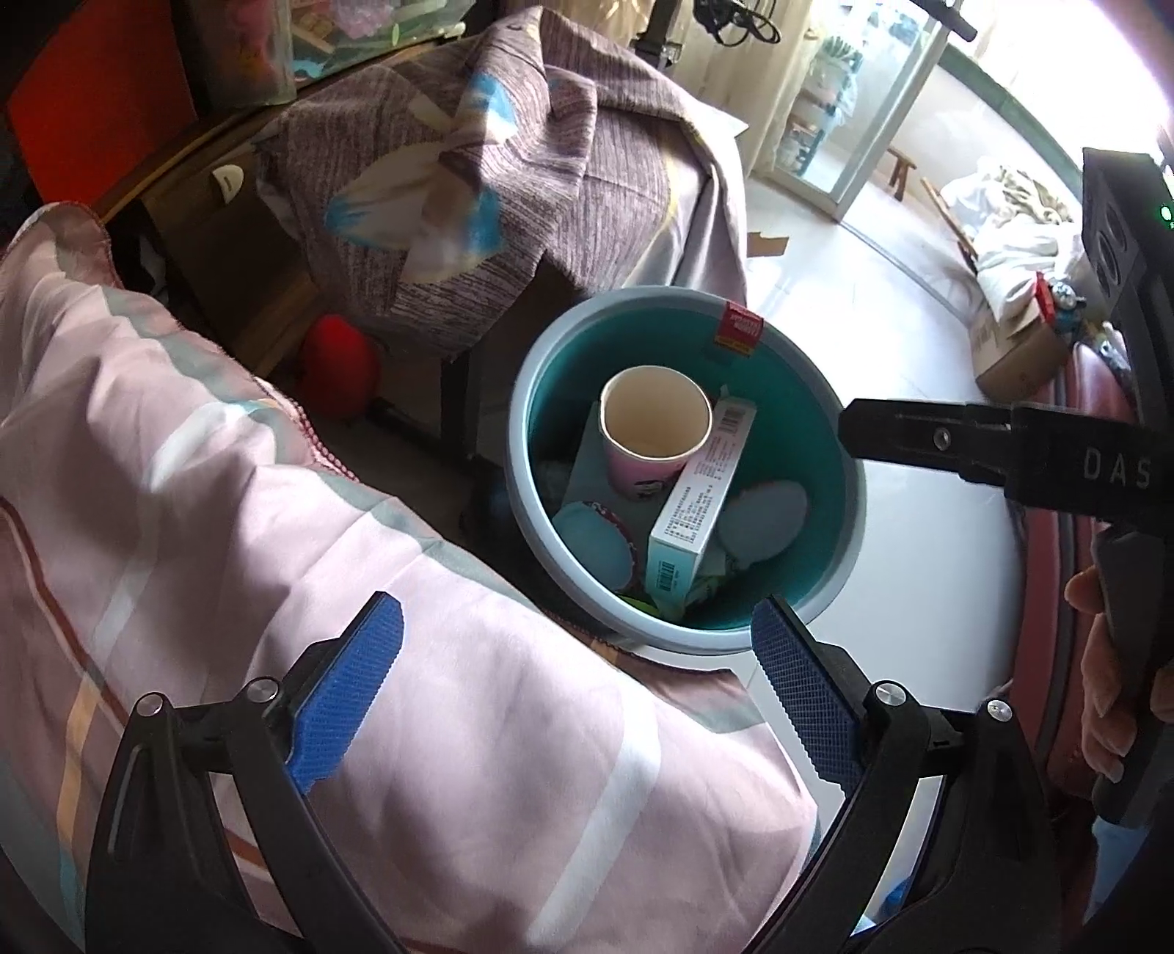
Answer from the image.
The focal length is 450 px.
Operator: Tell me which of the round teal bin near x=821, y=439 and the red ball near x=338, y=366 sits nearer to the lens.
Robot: The round teal bin is closer to the camera.
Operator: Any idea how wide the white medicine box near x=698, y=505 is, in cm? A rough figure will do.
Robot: I'd estimate 3 cm.
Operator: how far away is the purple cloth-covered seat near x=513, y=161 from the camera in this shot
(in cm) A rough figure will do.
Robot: About 23 cm.
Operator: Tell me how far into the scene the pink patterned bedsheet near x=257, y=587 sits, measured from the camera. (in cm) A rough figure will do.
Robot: Its depth is about 11 cm.
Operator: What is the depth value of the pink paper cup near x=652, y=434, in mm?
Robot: It's roughly 304 mm from the lens.
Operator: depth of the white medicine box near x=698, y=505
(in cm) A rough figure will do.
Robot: Maybe 27 cm.
